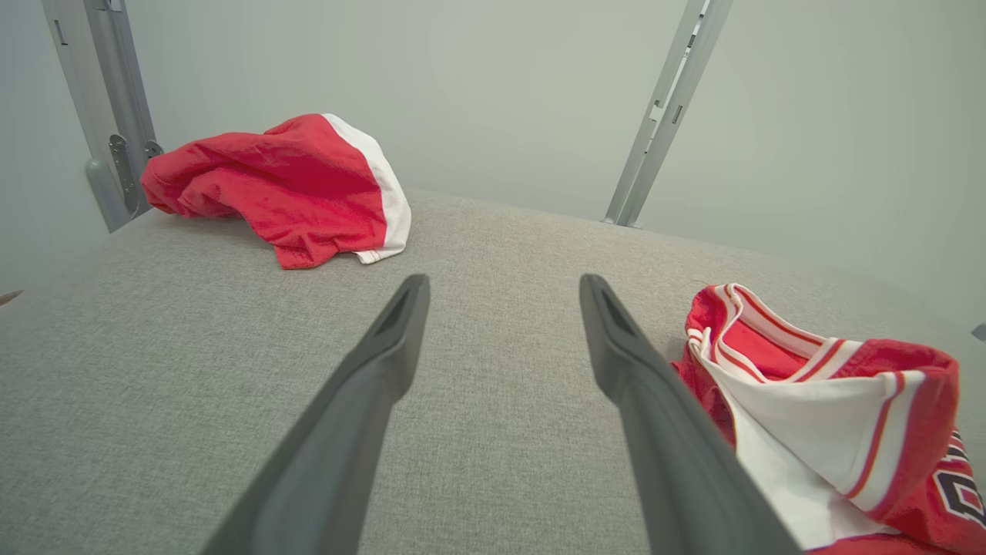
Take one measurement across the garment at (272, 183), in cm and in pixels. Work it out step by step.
True size ≈ 11.3 cm
Opposite edges: (261, 134), (292, 267)
Apparent size = √((292 - 261)² + (267 - 134)²) = 137 px
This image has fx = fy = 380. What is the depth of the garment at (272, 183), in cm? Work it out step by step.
Depth = focal length × true size / apparent size = 380 × 11.3 / 137 = 31.3 cm
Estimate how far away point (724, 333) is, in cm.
26.6
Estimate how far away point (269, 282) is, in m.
0.290
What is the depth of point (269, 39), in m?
0.650
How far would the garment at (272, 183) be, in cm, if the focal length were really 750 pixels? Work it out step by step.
Depth = focal length × true size / apparent size = 750 × 11.3 / 137 = 61.9 cm
